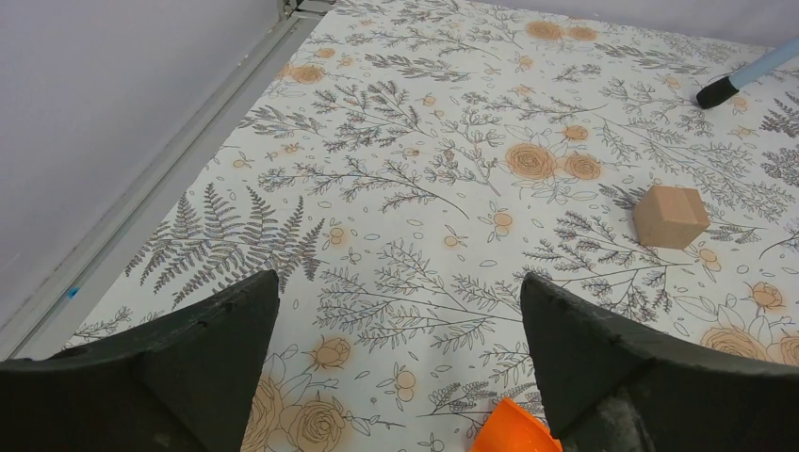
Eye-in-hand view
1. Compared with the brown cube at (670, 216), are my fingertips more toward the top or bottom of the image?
bottom
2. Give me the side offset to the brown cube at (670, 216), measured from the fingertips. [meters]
0.172 to the right
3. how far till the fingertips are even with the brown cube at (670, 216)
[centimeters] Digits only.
8.9
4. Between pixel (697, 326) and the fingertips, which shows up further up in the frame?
the fingertips
